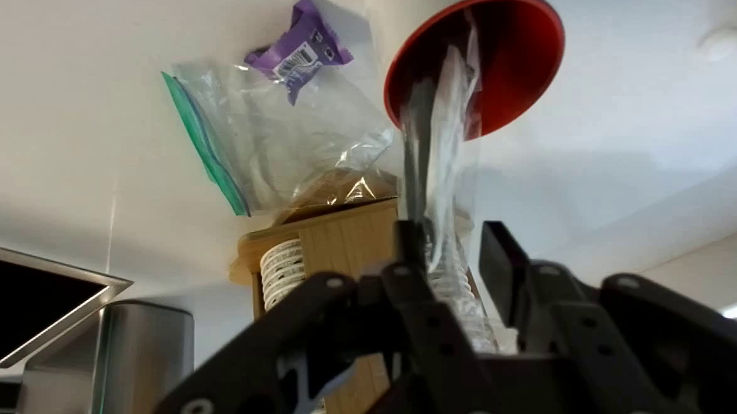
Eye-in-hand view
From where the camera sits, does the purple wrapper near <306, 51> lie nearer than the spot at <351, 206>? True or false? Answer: true
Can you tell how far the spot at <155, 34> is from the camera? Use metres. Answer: 0.280 metres
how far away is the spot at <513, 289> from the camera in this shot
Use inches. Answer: 5.4 inches
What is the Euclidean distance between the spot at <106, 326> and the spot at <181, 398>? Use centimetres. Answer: 53.2 centimetres
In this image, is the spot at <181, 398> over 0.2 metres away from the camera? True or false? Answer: false
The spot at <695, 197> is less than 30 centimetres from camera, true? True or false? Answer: false
